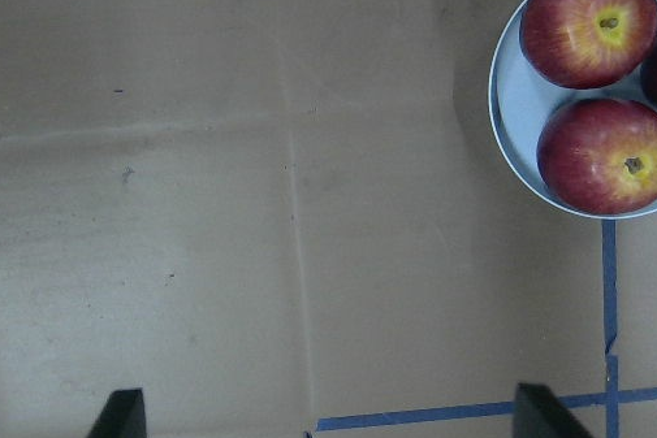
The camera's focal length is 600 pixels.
Q: How far is the plate at pixel <513, 120> in front of your fingers, counting only the gripper's forward direction? Use inches.
A: Estimated 11.1 inches.
Q: Should the TCP slide left or right to align with the plate at pixel <513, 120>?
A: That's right.
Q: Up or down in my own frame, to aim at the plate at pixel <513, 120>?
A: Up, in the camera frame.
